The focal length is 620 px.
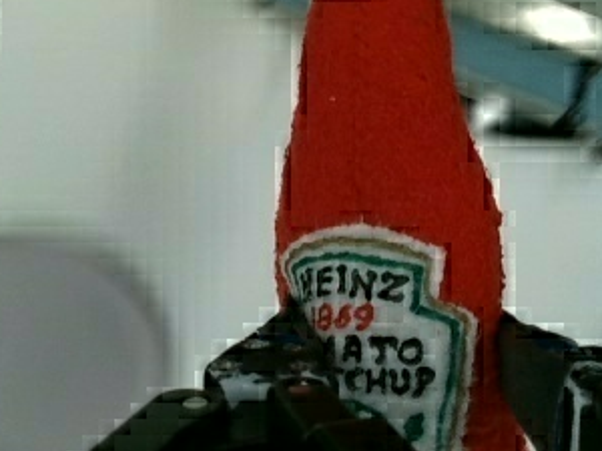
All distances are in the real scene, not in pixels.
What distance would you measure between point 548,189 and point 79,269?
14.24 inches

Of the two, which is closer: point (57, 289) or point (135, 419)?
point (135, 419)

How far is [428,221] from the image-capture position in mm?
150

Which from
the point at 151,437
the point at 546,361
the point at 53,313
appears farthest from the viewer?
the point at 53,313

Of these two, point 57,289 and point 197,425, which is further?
point 57,289

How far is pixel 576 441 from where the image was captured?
0.12 meters

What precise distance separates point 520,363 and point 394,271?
3.6 centimetres

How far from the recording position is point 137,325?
1.473 feet

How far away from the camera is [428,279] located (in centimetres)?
14.8

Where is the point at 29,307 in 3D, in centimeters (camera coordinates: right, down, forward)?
(-19.5, 5.9, 43.9)

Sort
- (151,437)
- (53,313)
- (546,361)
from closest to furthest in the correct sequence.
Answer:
(151,437)
(546,361)
(53,313)

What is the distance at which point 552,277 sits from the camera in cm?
48.5

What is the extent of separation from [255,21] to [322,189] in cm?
35.1

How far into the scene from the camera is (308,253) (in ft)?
0.50

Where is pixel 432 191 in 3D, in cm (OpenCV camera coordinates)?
(3.2, -0.8, 15.1)

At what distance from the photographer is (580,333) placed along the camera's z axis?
484 millimetres

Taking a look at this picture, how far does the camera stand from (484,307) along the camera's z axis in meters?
0.15

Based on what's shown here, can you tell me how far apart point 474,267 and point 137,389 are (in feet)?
1.15

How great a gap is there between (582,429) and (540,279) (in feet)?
1.27

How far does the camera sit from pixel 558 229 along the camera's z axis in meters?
0.49

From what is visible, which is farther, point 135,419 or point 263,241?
point 263,241

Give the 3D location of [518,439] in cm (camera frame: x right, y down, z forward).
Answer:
(5.4, 5.3, 15.7)

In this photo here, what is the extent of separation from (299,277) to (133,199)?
330 millimetres
